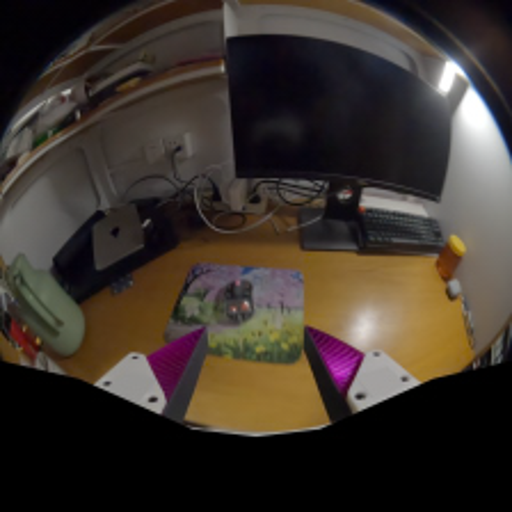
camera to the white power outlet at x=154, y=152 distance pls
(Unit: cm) Approximately 56.4 centimeters.
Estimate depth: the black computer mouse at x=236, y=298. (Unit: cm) The depth is 37.1 centimeters.
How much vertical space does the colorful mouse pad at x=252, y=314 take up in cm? It's 3.4 centimeters tall.
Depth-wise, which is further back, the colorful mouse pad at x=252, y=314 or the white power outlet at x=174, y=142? The more distant is the white power outlet.
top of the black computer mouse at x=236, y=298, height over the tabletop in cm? Its top is 3.5 centimeters up.
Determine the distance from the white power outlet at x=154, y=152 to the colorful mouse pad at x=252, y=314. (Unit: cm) It comes to 62.0 centimeters.
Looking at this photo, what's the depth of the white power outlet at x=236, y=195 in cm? Roughly 54.2 centimeters.
